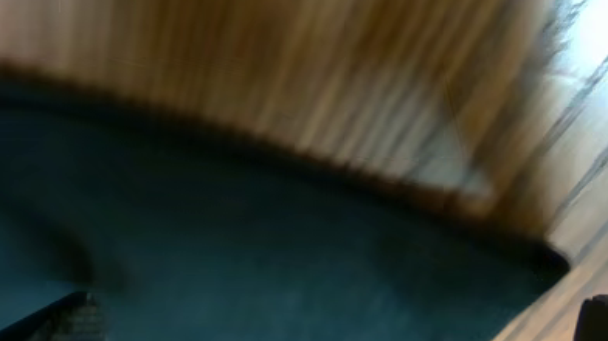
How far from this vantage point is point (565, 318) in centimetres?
11.9

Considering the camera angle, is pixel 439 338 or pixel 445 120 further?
pixel 439 338

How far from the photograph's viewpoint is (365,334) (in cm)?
12.3

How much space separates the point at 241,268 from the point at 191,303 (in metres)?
0.02

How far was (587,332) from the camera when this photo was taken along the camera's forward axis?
91 millimetres

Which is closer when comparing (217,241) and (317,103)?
(317,103)

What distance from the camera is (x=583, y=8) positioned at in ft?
0.23

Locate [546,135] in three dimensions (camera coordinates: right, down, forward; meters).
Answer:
(0.043, -0.006, 0.085)

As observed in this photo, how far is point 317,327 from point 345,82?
6.6 cm

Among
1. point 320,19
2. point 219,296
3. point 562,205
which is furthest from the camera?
point 219,296

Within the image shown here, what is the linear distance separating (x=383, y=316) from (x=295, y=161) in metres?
0.05

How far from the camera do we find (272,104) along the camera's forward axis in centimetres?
8.4

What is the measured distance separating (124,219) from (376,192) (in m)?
0.05

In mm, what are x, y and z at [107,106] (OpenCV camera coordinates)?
(-32, -11, 86)

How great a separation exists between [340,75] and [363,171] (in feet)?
0.07

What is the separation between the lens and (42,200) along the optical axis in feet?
0.33

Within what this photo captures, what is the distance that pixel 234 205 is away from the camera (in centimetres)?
9.8

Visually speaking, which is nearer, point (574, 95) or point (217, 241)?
point (574, 95)

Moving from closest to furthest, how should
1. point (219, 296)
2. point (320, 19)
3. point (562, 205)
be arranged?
point (320, 19) < point (562, 205) < point (219, 296)

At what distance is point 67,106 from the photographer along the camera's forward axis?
86 millimetres

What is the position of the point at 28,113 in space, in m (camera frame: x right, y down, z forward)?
(-0.046, -0.010, 0.086)

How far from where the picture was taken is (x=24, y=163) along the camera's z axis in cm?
9.3

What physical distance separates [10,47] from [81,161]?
0.075 ft
